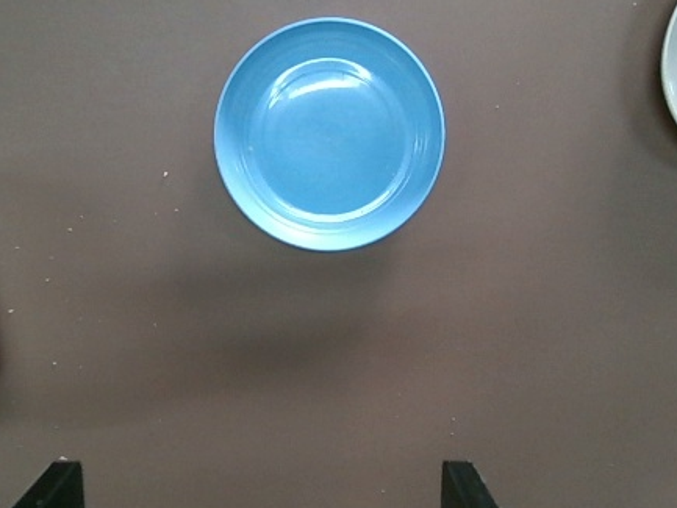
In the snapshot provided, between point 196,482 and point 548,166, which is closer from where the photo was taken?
point 548,166

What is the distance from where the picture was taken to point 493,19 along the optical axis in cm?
53.1

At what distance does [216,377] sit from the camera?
58.3 centimetres

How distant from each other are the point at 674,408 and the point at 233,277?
45.7 cm

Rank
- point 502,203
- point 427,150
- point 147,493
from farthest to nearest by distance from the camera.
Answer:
point 147,493, point 502,203, point 427,150

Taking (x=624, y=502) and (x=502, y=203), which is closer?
(x=502, y=203)

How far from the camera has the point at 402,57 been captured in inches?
20.06

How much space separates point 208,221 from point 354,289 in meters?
0.150

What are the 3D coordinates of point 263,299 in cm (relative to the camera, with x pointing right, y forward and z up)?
(-7.1, 57.0, -4.3)

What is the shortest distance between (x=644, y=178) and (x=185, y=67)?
0.429m

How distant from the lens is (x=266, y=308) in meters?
0.572

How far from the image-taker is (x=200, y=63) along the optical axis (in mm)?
521

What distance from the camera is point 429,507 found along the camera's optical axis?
628 millimetres

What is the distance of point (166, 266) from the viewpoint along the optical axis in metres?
0.556

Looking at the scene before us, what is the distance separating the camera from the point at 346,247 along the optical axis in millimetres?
538

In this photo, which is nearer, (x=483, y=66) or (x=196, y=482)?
(x=483, y=66)

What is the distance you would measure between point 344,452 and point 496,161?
31.8 centimetres

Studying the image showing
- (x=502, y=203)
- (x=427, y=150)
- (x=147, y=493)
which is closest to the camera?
(x=427, y=150)

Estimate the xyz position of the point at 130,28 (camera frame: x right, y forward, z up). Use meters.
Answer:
(-0.180, 0.510, 0.195)

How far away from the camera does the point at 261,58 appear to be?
50.7cm

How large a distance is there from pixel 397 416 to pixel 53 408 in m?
0.337

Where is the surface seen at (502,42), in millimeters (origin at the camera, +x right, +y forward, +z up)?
(144, 536, 185)

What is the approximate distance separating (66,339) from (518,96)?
18.71 inches
